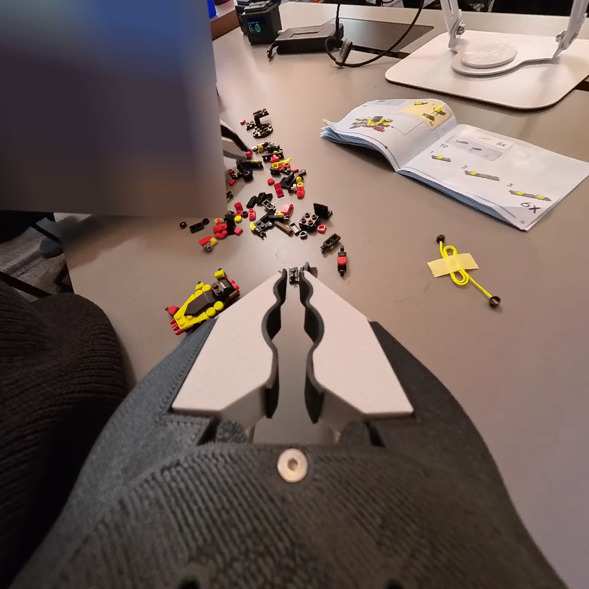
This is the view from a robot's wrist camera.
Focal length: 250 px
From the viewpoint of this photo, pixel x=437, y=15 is 18 in away.
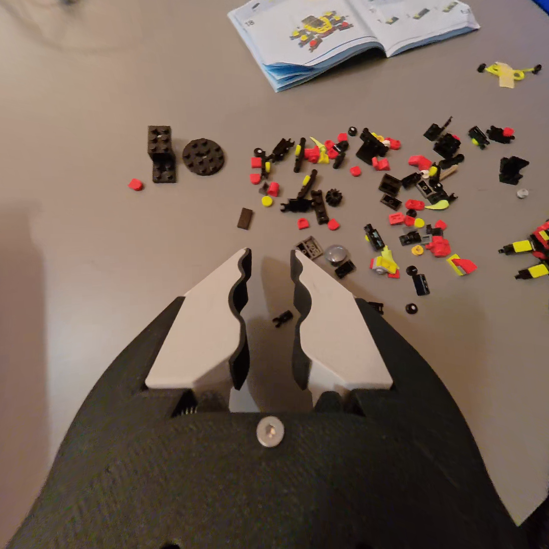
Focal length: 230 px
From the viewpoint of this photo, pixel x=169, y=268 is 6 in away.
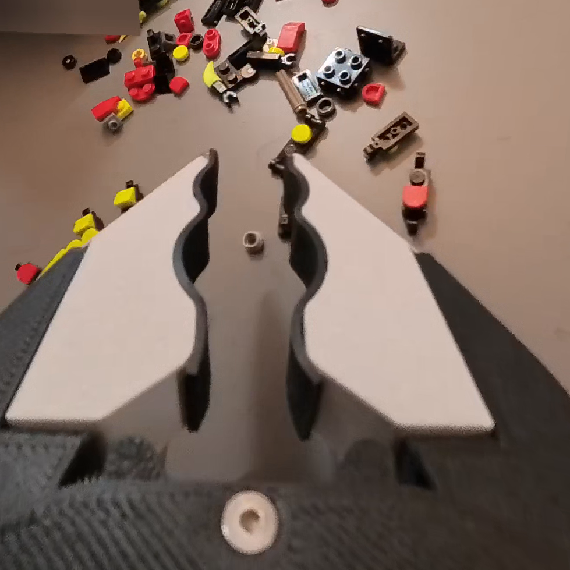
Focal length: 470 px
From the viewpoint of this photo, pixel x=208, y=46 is 8 in away.
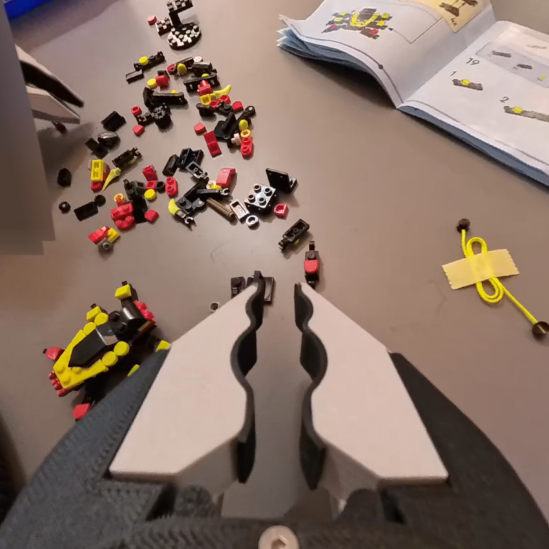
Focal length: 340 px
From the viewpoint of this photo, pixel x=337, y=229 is 8 in away.
